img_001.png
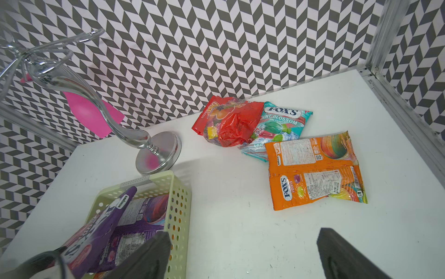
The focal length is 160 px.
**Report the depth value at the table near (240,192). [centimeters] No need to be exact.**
approximately 34 centimeters

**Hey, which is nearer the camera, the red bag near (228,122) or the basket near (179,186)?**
the basket

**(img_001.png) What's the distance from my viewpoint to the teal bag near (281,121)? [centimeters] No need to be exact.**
approximately 39 centimeters

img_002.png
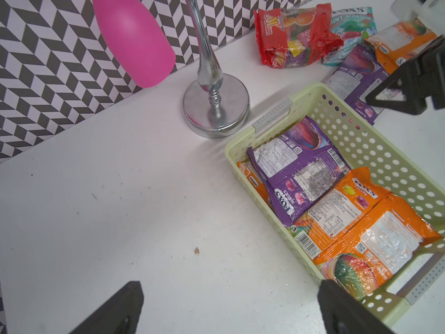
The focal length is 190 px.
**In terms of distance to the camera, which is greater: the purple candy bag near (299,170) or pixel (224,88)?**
pixel (224,88)

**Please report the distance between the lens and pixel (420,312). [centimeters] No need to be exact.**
approximately 27 centimeters

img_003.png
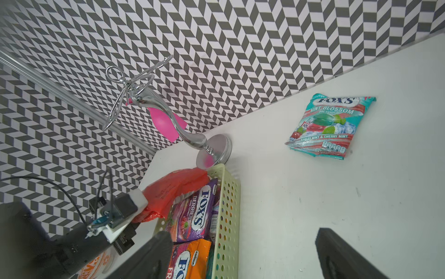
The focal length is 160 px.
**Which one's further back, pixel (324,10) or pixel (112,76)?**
pixel (112,76)

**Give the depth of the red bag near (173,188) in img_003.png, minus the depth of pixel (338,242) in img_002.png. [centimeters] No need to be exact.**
6 centimeters

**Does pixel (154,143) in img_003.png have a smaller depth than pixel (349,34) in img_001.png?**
no

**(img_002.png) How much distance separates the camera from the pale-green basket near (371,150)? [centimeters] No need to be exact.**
approximately 31 centimeters

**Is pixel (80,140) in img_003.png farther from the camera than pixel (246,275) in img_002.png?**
yes

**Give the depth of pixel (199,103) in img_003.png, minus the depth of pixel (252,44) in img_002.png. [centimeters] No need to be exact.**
9 centimeters

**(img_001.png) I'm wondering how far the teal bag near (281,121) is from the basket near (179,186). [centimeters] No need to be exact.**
approximately 28 centimeters

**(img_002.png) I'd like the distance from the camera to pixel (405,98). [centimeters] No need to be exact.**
approximately 27 centimeters

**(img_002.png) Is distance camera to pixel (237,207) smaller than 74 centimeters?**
yes

